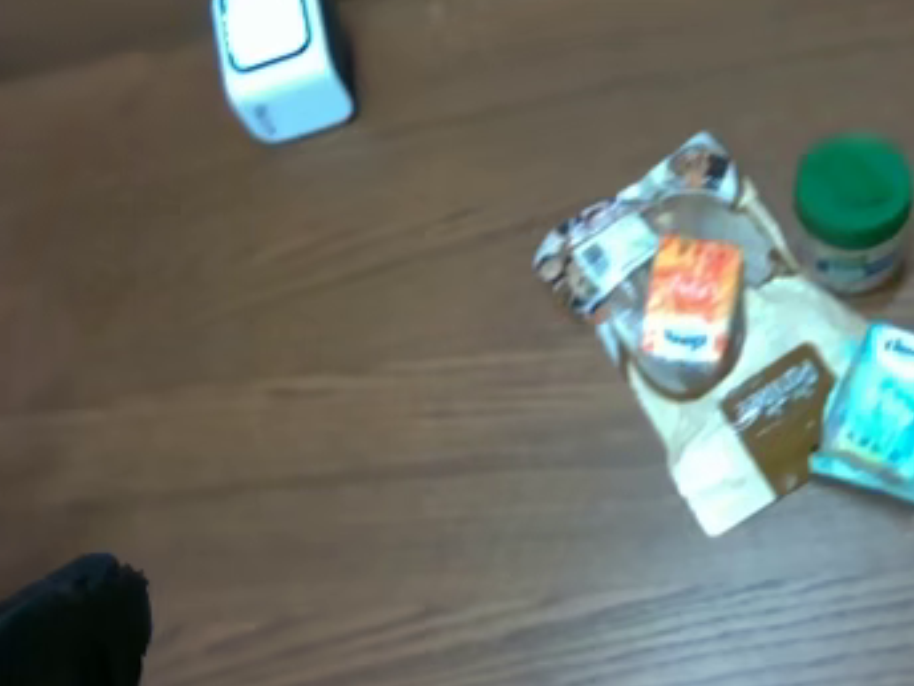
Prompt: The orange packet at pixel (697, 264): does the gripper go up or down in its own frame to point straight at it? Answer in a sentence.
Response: To aim directly at the orange packet at pixel (697, 264), the end effector must shift, in its own frame, down.

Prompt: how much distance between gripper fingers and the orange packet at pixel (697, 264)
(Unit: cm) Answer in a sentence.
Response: From the end effector fingertips to the orange packet at pixel (697, 264) it is 42.4 centimeters.

